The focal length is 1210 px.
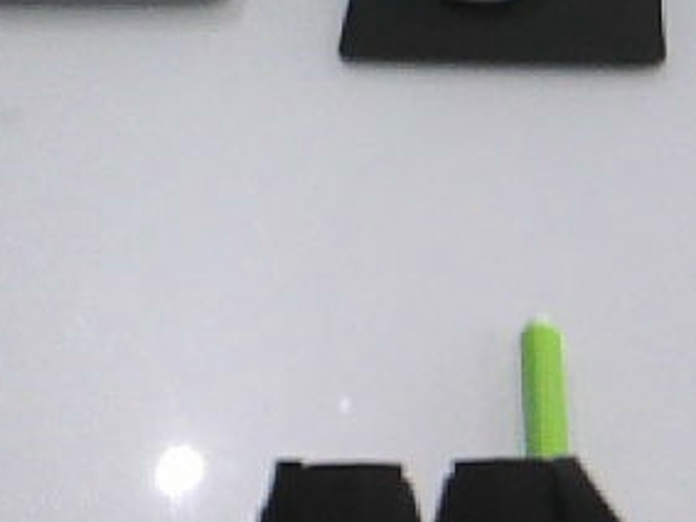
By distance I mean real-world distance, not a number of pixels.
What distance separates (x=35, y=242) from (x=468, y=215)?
0.187 m

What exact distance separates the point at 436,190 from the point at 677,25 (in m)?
0.163

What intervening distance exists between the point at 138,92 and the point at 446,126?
152 millimetres

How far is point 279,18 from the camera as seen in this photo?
2.040ft

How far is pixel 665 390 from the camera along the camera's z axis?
45.2cm

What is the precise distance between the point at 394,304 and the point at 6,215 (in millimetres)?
181

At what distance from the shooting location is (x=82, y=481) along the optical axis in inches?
17.65

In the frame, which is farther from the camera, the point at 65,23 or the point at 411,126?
the point at 65,23

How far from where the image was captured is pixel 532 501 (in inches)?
4.31

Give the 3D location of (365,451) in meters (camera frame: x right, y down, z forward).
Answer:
(0.006, 0.070, 0.445)

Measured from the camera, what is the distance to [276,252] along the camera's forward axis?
51.5 centimetres

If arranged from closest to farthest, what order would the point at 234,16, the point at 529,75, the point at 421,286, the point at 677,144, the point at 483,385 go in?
the point at 483,385, the point at 421,286, the point at 677,144, the point at 529,75, the point at 234,16

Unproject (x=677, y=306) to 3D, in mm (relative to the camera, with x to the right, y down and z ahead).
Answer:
(131, 18, 478)

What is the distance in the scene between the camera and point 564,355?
46.6 centimetres

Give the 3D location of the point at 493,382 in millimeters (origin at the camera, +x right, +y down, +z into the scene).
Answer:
(55, 46, 460)

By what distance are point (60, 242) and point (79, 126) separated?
0.242 ft

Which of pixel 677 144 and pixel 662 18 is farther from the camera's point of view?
pixel 662 18

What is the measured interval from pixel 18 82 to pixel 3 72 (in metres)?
0.013

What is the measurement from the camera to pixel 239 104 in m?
0.579

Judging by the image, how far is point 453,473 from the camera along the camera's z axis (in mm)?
115

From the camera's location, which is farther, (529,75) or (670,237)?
(529,75)

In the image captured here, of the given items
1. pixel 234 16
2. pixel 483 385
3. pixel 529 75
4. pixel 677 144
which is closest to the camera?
pixel 483 385

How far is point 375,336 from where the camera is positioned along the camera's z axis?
48.0 cm
